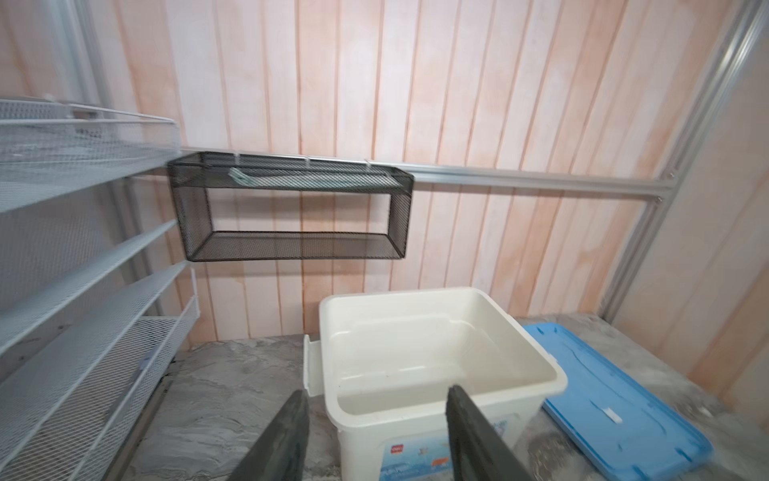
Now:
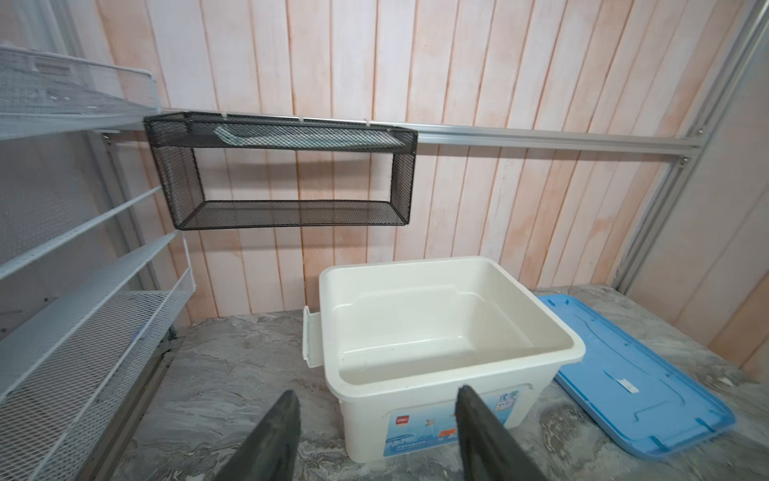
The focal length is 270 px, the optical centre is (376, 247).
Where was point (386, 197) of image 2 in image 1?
[383, 229]
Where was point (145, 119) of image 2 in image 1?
[168, 163]
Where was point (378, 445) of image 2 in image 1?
[373, 474]
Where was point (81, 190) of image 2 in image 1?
[98, 220]
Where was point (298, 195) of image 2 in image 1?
[301, 226]
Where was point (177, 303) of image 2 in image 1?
[182, 330]
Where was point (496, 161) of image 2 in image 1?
[486, 197]
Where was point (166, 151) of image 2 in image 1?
[183, 189]
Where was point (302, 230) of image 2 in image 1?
[303, 260]
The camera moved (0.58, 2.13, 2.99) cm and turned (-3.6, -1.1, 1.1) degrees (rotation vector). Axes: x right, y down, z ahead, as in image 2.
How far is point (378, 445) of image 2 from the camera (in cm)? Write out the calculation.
Same point in image 1: (373, 474)
Lens distortion: small, but non-square pixels can throw off triangulation
Depth ≈ 34.3 cm
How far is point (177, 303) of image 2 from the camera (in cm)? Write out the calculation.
Same point in image 1: (182, 330)
Lens distortion: small
Corrected for the turn = (182, 330) rotated by (3.6, 1.1, -1.1) degrees = (194, 314)
Parallax in x = 194 - 177 = 17 px
Pixels from centre = 194 - 376 = -182 px
Depth = (focal length · move right - pixels from centre · move ahead) / parallax = (270 · 0.58 - (-182) · 2.99) / 17 = (156.6 - (-544.18)) / 17 = 700.78 / 17 = 41.2 cm
